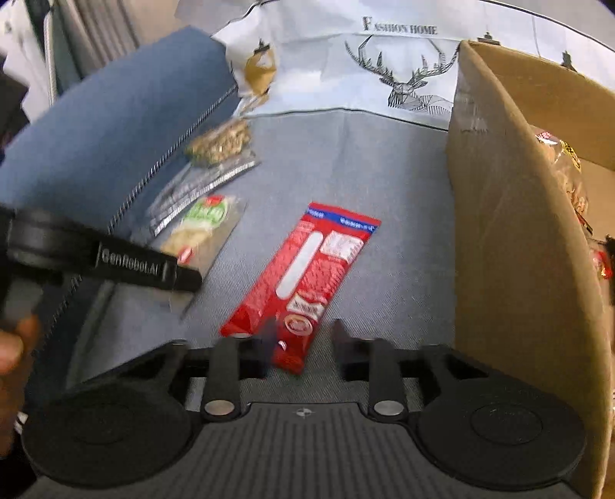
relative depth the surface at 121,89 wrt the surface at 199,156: -8.7 centimeters
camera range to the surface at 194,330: 20.1 centimeters
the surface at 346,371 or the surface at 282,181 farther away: the surface at 282,181
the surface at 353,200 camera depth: 25.0 centimeters
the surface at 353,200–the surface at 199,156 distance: 19.4 centimeters
